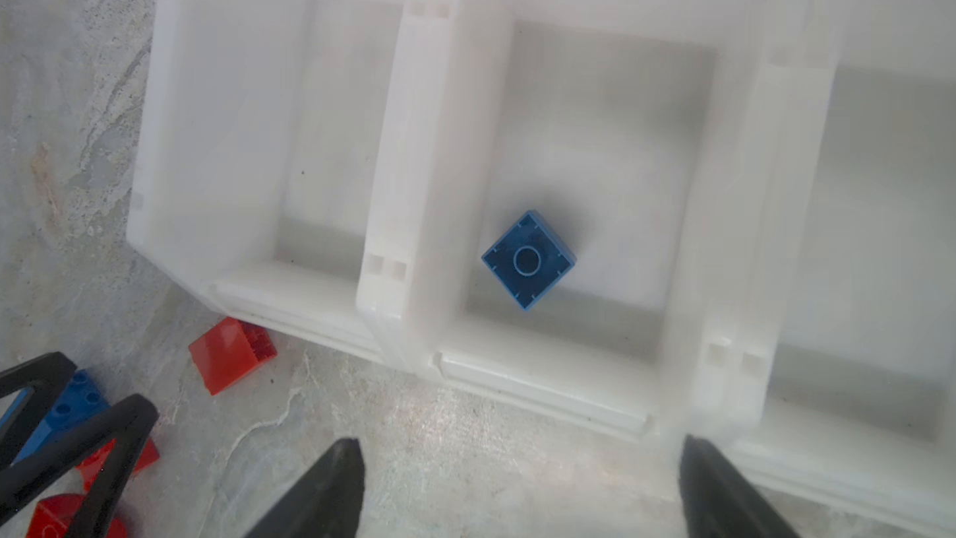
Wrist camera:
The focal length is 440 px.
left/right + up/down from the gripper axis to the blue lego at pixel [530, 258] right by 5 mm, down by 25 mm
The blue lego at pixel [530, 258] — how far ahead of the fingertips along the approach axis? 115 mm
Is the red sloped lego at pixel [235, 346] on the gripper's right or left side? left
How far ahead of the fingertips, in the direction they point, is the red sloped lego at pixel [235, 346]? 135 mm
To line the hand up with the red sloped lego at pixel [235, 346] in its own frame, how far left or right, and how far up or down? left by 162 mm, down by 92 mm
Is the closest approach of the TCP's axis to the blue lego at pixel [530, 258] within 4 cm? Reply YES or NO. YES
